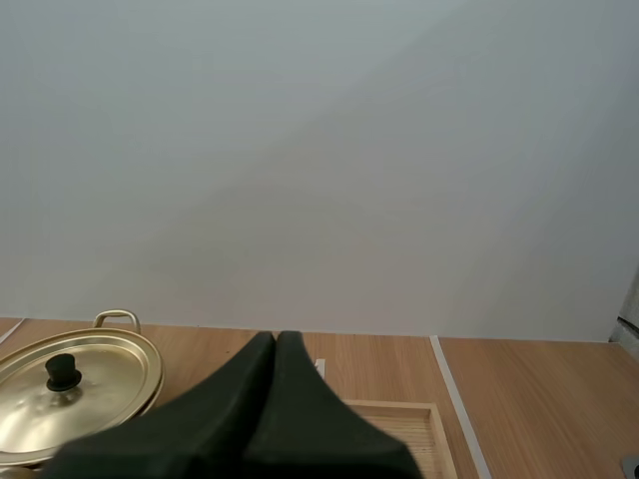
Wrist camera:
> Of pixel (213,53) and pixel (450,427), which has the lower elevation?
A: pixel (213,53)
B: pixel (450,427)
B: pixel (450,427)
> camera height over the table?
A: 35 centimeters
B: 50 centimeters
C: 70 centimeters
A: 35 centimeters
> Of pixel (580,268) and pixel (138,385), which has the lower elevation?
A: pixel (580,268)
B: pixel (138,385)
B: pixel (138,385)
